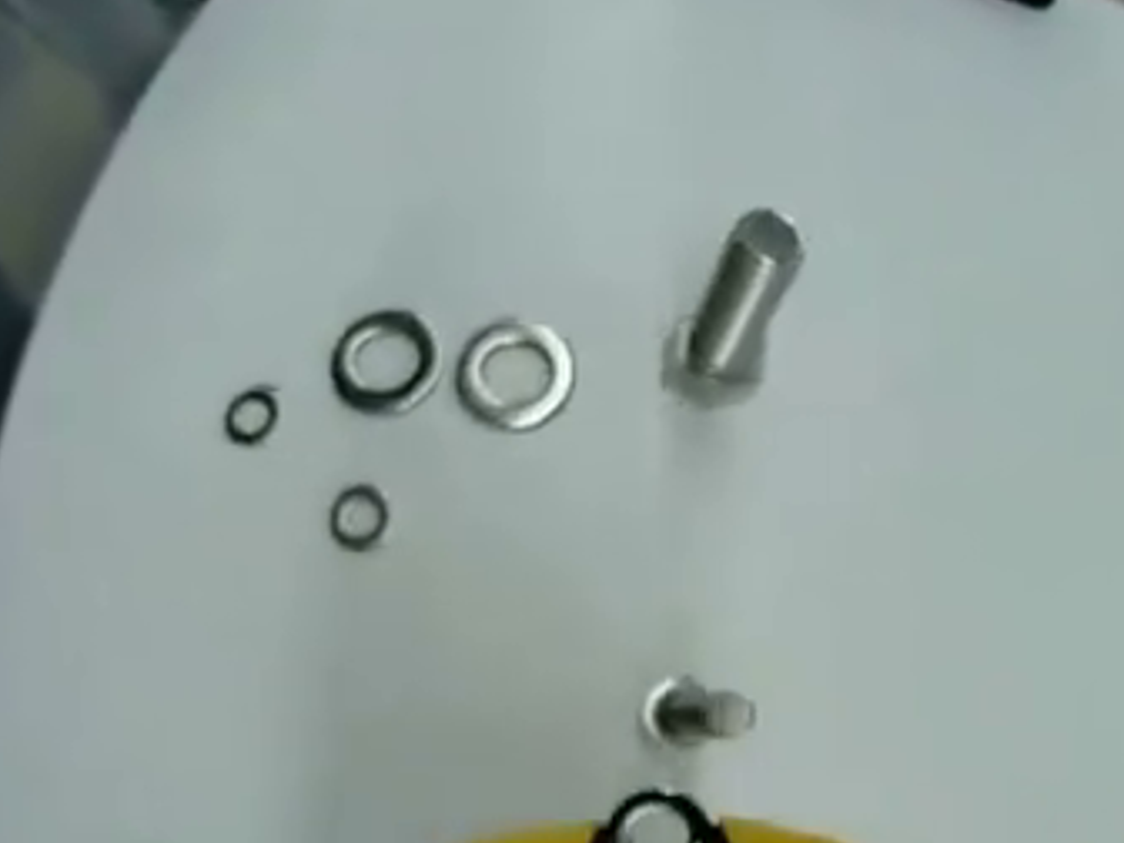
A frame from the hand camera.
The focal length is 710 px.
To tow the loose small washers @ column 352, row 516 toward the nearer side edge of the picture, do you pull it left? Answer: yes
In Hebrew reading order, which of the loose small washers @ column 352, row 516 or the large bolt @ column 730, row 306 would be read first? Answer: the large bolt
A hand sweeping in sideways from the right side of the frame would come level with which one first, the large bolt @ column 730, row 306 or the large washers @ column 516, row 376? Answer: the large bolt
